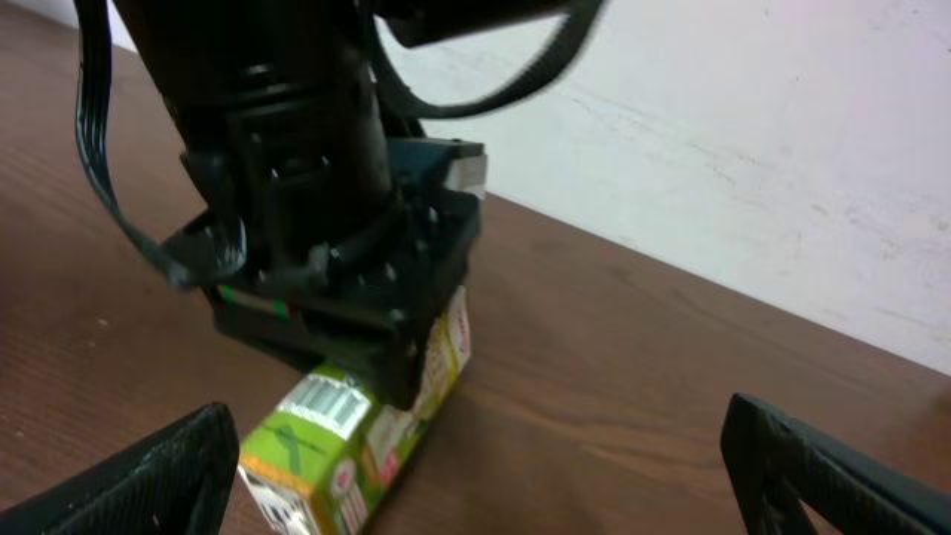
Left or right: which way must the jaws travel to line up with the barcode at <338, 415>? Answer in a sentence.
Aligning the TCP with the barcode at <338, 415> requires a shift to the left.

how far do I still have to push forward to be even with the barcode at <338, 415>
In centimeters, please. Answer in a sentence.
For the fingertips to be even with the barcode at <338, 415>, the arm must advance 6.7 cm.

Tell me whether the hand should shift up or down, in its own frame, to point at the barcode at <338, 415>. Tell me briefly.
Move down.

